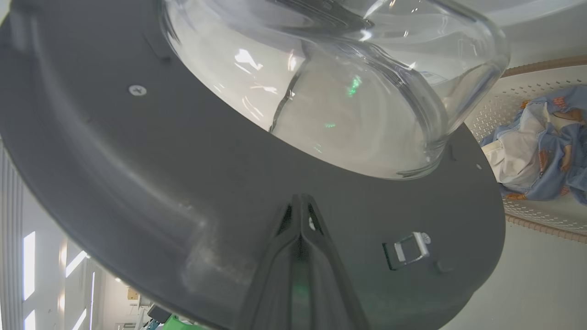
Question: Estimate the distance that separates the clothes at pixel (541,156) and the spot at pixel (538,52).
Answer: Approx. 0.155m

Question: Estimate how far from the lens the spot at pixel (517,150) is.
Answer: Approx. 0.333m

Question: distance from camera to the clothes at pixel (541,156)?
Answer: Approx. 0.306m

